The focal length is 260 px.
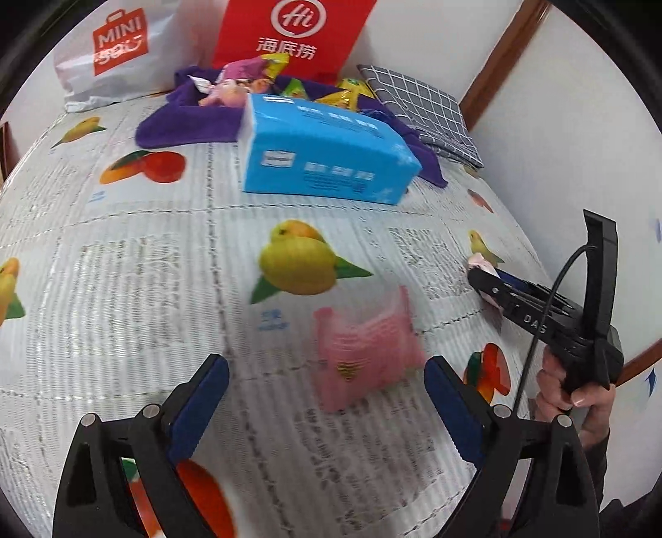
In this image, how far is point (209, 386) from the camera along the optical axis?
87 mm

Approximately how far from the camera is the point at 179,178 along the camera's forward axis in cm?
16.5

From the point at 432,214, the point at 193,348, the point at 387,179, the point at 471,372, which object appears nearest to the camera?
the point at 193,348

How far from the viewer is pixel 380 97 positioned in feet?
1.226

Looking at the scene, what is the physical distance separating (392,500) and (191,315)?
149 millimetres

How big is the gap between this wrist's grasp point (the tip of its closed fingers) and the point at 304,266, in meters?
0.059

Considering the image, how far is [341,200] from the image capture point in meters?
0.216

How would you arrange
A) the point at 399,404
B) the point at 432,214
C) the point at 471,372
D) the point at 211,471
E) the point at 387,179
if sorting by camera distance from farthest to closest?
the point at 432,214 → the point at 387,179 → the point at 471,372 → the point at 399,404 → the point at 211,471

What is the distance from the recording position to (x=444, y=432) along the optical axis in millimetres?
133

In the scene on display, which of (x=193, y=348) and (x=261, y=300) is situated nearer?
(x=193, y=348)

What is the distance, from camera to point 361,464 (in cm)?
10.9

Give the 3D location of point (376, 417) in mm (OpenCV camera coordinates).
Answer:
(28, 72, 126)

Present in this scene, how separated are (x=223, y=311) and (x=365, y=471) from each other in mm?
114

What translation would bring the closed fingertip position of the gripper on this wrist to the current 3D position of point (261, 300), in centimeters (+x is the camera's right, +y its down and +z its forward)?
(-3.6, -2.8, 0.7)

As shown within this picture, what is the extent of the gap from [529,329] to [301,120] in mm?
229

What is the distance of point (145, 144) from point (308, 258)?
0.635ft

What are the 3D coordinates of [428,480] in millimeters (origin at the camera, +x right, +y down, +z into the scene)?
(62, 116, 112)

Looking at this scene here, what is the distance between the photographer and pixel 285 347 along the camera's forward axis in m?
0.129

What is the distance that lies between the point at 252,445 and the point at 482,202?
48.7cm

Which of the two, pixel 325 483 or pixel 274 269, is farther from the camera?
pixel 274 269

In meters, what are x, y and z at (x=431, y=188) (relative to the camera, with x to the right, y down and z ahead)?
(0.145, -0.136, 0.310)

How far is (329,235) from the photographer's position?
18.7 cm

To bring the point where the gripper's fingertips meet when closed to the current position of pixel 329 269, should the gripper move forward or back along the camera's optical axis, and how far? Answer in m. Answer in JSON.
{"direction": "forward", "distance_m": 0.038}

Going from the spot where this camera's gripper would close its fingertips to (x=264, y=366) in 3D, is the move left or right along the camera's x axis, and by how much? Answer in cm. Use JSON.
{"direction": "left", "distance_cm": 3.1}

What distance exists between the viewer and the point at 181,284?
0.125 m

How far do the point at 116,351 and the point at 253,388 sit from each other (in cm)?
7.5

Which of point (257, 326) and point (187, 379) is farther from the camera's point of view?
point (257, 326)
